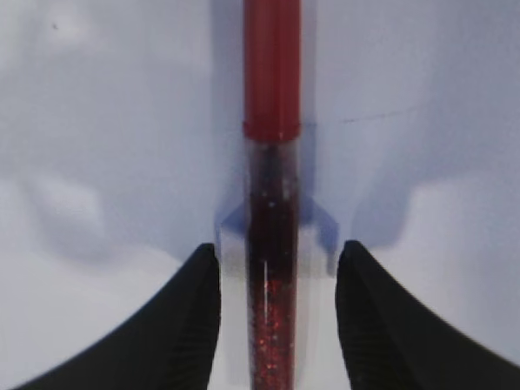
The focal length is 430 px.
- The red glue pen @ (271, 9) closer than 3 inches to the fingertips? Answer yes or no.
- Yes
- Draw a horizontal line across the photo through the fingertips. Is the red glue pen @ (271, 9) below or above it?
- Above
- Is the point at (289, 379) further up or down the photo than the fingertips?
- Down
